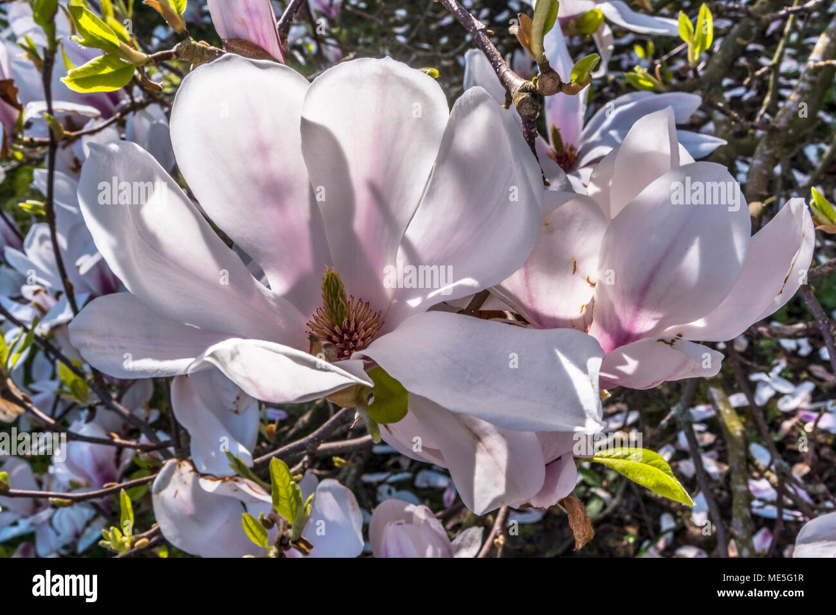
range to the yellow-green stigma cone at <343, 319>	12.9 inches
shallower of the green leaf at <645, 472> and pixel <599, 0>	The green leaf at <645, 472>
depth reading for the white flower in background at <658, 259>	11.5 inches
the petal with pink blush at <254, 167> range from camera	12.1 inches
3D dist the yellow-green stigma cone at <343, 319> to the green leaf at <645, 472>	4.6 inches
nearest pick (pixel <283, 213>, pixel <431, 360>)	Pixel <431, 360>
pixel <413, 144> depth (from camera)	11.9 inches
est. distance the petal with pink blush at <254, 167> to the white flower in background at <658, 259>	5.3 inches
